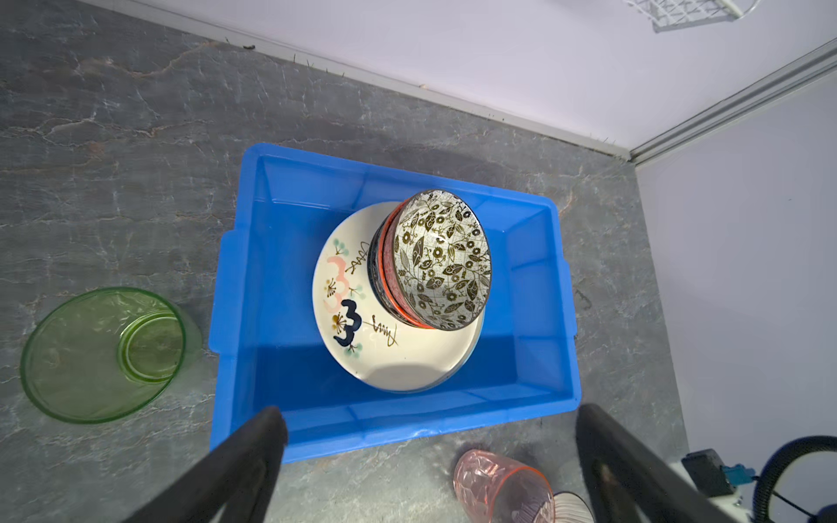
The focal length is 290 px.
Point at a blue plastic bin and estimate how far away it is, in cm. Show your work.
Pixel: (301, 189)
Edge pixels: (214, 295), (573, 340)
Apparent span = √((573 - 214)² + (340 - 295)²) = 362 px
Physical span ≈ 37.0 cm
Depth = focal length × physical span / apparent span = 290 × 37.0 / 362 = 29.6 cm
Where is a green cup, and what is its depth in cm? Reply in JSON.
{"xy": [109, 347], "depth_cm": 26.2}
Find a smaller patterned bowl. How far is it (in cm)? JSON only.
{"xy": [434, 251], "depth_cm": 31.0}
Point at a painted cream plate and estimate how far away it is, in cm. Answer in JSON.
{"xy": [399, 356], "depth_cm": 33.0}
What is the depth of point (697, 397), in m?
0.550
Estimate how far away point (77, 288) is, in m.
0.268
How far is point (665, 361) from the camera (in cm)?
57.3
